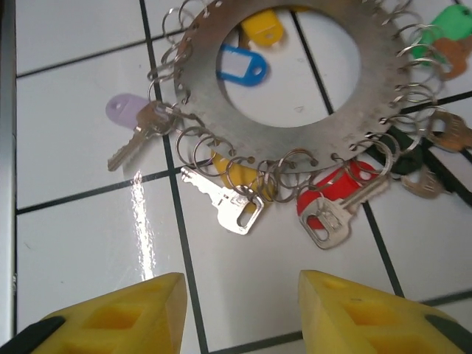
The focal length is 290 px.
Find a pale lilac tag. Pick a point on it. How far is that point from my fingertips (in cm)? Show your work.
Where the fingertips would meet: at (242, 287), depth ≈ 9.3 cm
Pale lilac tag: at (123, 107), depth ≈ 18.8 cm
Ahead = object depth - fingertip depth = 18.8 - 9.3 = 9.5 cm
Right of the fingertips ≈ -7.5 cm
Down from the fingertips ≈ -8.2 cm
Distance = √(ahead² + right² + down²) = √(9.5² + (-7.5)² + (-8.2)²) = 14.6 cm
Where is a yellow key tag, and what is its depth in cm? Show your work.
Position in the image: (262, 27)
Edge pixels: (249, 37), (279, 20)
Size in the image = √((279 - 249)² + (37 - 20)²) = 34 px
Actual size ≈ 2.2 cm
Distance from the camera = focal length × actual size / size in the image = 290 × 2.2 / 34 = 18.8 cm
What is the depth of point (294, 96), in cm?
17.7
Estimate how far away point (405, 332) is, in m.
0.057
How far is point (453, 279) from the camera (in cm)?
14.1
